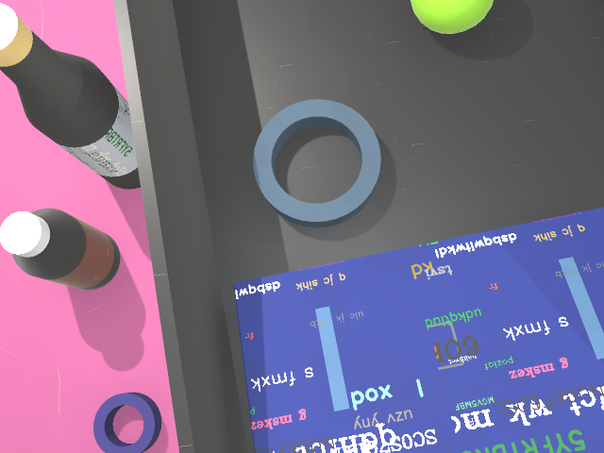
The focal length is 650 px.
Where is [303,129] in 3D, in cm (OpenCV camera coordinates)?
(0.1, -8.5, 57.2)

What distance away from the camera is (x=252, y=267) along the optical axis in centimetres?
55.0

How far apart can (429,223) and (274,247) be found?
0.13 m

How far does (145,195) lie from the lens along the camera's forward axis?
394 millimetres

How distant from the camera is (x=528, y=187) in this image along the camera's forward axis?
54.6 centimetres

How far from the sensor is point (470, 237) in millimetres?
488

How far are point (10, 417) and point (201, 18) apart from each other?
389 millimetres

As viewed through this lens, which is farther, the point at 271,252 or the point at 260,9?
the point at 260,9

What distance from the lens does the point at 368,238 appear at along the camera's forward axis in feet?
1.80

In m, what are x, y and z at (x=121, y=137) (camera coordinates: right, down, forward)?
(-0.135, -0.067, 0.484)

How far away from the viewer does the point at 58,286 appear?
56.2 cm

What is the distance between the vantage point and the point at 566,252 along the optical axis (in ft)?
1.55

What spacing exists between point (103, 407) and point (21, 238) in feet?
0.53

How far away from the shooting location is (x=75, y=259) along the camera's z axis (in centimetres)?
47.9

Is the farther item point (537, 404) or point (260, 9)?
point (260, 9)

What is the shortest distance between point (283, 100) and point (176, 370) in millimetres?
290

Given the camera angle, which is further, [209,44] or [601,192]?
[209,44]
